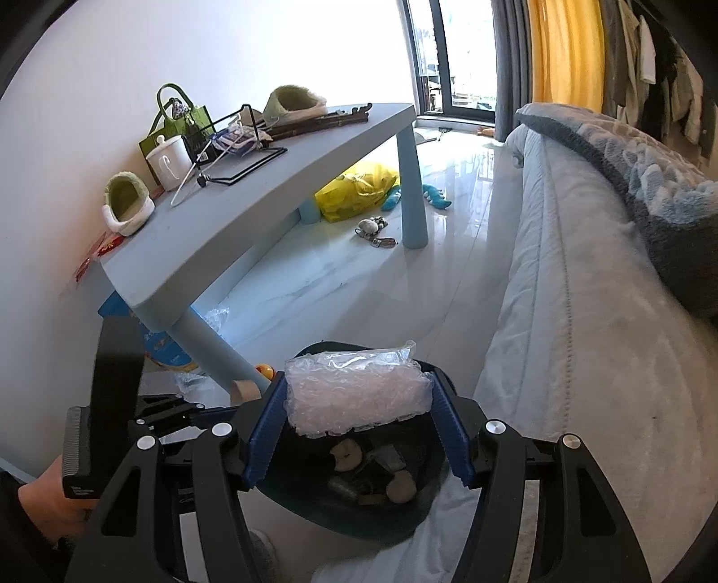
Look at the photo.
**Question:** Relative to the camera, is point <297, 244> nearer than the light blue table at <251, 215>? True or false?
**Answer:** false

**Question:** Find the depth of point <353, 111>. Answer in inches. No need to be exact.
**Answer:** About 19 in from the camera.

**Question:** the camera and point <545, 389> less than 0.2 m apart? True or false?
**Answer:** true

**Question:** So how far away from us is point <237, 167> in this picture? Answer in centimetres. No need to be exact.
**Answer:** Depth: 40 cm.

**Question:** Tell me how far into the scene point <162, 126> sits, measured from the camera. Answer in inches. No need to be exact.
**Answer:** It's roughly 17 in from the lens.

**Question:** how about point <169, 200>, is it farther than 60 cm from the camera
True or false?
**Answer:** false

